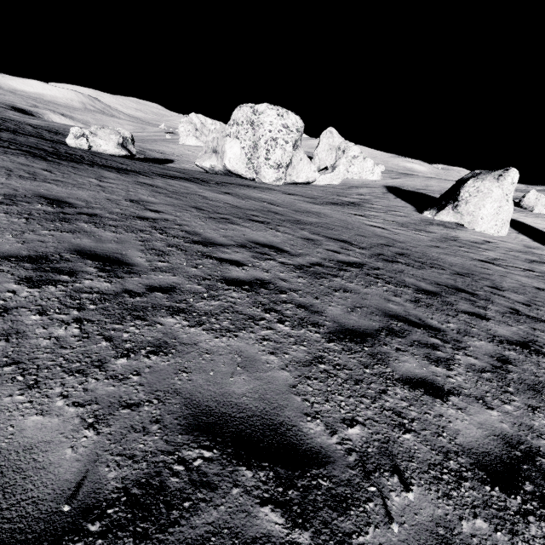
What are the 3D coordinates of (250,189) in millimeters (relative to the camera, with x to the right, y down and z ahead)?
(-1595, -6099, 20016)

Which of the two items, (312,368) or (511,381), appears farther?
(511,381)

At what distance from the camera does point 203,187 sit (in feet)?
51.0

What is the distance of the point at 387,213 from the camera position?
21.7 metres

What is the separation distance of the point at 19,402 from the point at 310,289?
4462 mm

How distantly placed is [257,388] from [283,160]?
27710mm

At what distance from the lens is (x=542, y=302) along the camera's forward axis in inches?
356

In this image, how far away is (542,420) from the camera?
343cm

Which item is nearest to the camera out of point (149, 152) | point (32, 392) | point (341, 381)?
point (32, 392)

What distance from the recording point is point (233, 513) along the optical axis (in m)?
1.77

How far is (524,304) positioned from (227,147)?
2700 cm

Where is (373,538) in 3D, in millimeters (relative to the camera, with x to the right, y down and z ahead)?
(676, 1781, 1824)

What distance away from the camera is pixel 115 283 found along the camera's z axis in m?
4.06

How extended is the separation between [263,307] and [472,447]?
2972mm

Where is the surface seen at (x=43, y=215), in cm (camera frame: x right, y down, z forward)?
(-499, -124, 595)

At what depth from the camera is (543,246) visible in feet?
64.2

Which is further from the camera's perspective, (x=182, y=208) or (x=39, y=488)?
(x=182, y=208)

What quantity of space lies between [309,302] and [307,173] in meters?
30.2

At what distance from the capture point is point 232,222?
9.34m

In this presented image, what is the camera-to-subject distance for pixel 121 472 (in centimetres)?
185

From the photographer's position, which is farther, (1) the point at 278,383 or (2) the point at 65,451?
(1) the point at 278,383

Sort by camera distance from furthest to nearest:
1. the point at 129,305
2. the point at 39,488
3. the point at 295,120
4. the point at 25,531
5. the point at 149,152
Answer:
the point at 149,152
the point at 295,120
the point at 129,305
the point at 39,488
the point at 25,531

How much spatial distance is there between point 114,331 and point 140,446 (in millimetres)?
1484
